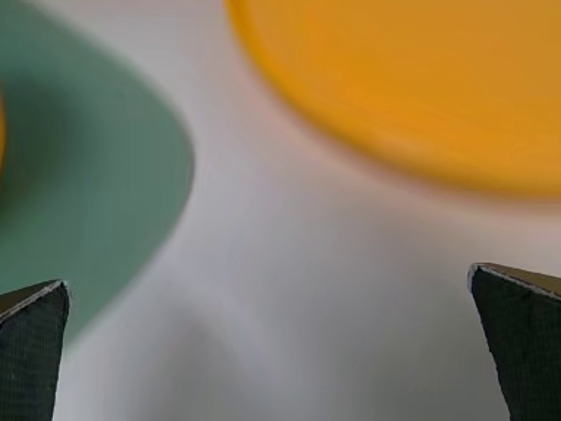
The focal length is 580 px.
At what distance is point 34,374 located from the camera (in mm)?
77

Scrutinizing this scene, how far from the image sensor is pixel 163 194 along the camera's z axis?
184 millimetres

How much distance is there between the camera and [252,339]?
15.4 centimetres

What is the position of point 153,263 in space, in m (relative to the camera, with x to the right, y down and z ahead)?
(-0.037, 0.015, 0.166)

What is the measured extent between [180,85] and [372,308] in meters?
0.112

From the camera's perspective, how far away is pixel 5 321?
0.070 metres

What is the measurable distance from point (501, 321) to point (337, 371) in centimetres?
6.4

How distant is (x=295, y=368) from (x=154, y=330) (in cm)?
3.9

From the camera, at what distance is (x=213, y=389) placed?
144mm

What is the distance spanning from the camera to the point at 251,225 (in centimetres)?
18.0

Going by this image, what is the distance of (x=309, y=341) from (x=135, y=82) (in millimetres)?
120

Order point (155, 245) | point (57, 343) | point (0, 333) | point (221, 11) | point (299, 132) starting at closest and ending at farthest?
point (0, 333), point (57, 343), point (155, 245), point (299, 132), point (221, 11)

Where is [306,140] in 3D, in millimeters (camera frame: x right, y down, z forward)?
(9, -24, 206)

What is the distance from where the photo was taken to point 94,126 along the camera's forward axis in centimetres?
19.8

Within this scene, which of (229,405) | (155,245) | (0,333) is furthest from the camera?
(155,245)

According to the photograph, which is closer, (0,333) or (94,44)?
(0,333)

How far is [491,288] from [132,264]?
0.334 feet

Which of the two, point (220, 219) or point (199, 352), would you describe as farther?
point (220, 219)

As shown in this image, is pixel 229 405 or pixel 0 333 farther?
pixel 229 405

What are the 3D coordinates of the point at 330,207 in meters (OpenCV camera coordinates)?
(0.015, -0.001, 0.188)

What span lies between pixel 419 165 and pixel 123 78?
0.112m

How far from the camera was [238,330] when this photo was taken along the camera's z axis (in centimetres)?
15.6

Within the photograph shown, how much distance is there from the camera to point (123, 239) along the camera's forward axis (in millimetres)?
169
